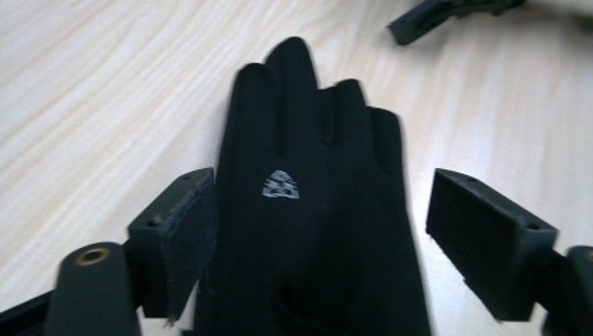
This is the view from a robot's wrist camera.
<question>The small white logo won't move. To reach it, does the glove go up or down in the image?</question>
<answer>Up</answer>
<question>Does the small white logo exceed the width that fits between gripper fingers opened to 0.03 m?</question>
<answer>No</answer>
